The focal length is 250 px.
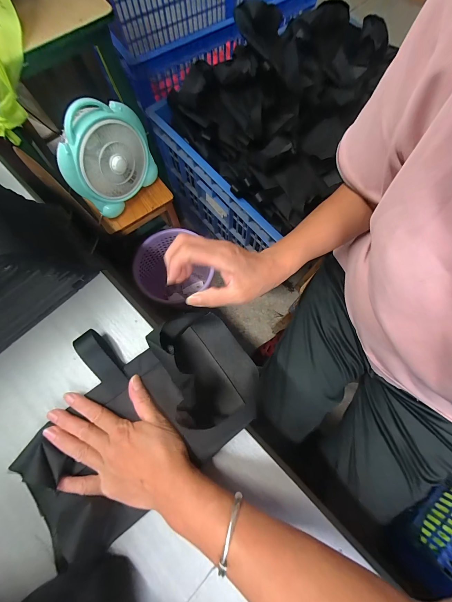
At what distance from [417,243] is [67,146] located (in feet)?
2.234

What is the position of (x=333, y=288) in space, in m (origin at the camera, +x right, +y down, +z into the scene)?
(0.189, -0.022, 0.444)

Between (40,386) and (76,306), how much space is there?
0.363ft

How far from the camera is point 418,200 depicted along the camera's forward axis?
20.9cm

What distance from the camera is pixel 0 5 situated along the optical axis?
0.454m

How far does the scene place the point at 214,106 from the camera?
699mm

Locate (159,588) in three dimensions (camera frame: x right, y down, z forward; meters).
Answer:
(-0.072, 0.315, 0.276)

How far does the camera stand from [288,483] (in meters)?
0.297

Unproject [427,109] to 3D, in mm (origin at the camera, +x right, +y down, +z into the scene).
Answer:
(147, -140, 184)

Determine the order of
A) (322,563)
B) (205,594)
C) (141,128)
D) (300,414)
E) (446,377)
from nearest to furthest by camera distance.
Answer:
1. (322,563)
2. (446,377)
3. (205,594)
4. (300,414)
5. (141,128)

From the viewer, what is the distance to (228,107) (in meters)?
0.702

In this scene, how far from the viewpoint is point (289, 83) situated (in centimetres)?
66.8

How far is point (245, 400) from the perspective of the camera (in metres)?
0.312

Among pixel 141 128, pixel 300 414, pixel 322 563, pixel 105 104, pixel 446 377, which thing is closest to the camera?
pixel 322 563

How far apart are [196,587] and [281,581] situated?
0.149 m

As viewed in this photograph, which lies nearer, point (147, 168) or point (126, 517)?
point (126, 517)

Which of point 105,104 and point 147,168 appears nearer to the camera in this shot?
point 105,104

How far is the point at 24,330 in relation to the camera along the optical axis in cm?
33.8

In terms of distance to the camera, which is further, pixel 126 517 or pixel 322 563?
pixel 126 517

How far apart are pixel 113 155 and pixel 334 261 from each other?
0.591 m

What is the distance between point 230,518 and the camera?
227 millimetres

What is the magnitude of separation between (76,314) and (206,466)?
263 mm

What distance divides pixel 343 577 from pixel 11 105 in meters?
0.860
